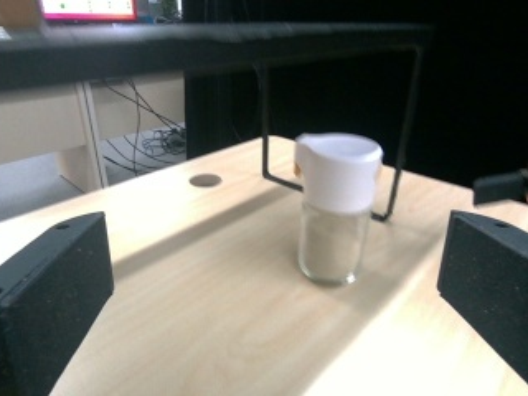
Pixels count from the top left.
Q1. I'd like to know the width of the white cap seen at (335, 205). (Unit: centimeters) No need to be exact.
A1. About 7 centimeters.

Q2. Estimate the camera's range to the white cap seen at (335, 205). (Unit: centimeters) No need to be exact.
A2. About 30 centimeters.

